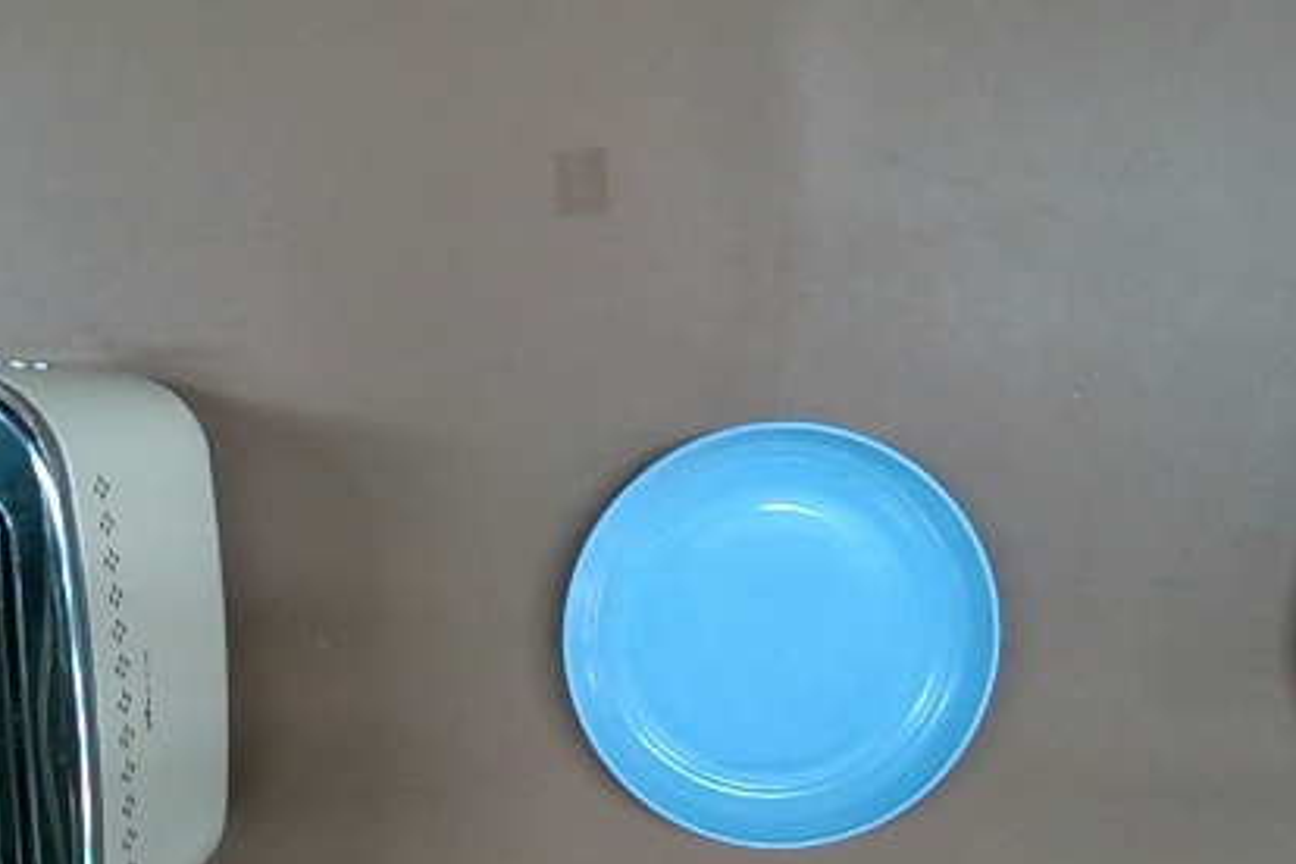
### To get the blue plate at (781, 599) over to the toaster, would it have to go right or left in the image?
left

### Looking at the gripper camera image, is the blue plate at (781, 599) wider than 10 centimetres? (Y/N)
Y

